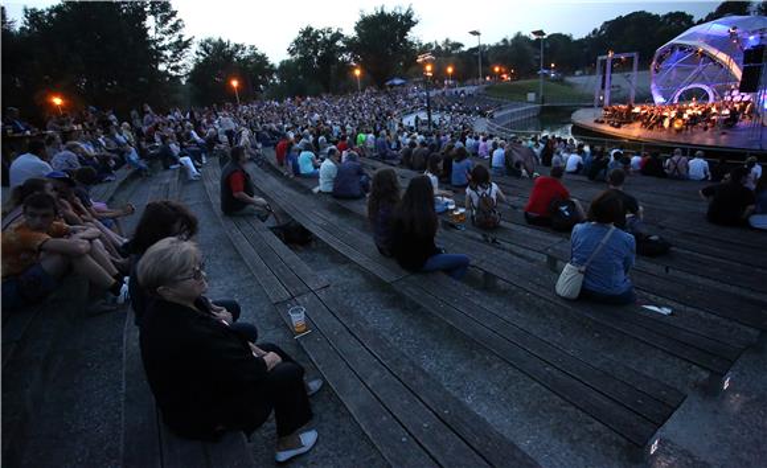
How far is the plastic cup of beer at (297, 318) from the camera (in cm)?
338.1
